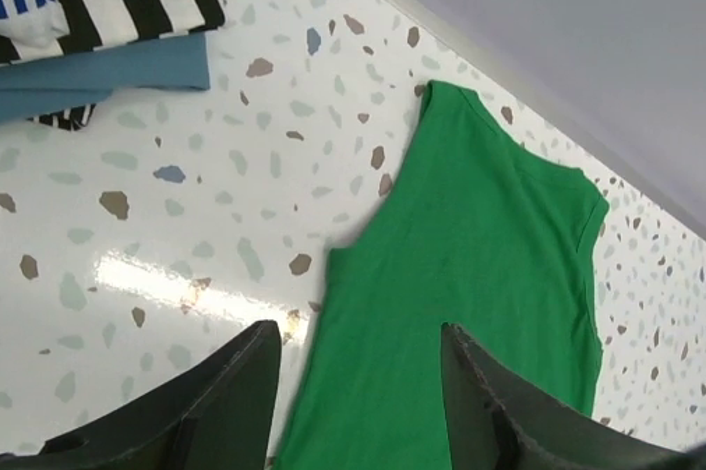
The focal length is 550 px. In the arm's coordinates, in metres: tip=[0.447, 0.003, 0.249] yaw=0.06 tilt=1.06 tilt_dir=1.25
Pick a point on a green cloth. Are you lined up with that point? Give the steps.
Green cloth: at (480, 240)
Spot straight below the gripper: (160, 311)
Error right in the picture ≈ 0.275 m
Error up in the picture ≈ 0.062 m
Picture right, in the arm's axes = (cos(yaw), sin(yaw)) = (cos(0.06), sin(0.06)) = (0.998, 0.060)
Picture up, in the arm's axes = (-sin(yaw), cos(yaw)) = (-0.060, 0.998)
Move = error right × picture right + error up × picture up = 0.275 × (0.998, 0.060) + 0.062 × (-0.060, 0.998) = (0.271, 0.078) m
New position = tip + move = (0.447, 0.003) + (0.271, 0.078) = (0.718, 0.081) m
Distance to move = √(0.271² + 0.078²) = 0.282 m
Lined up (within 0.02 m)? 0.282 ≥ 0.02, so no
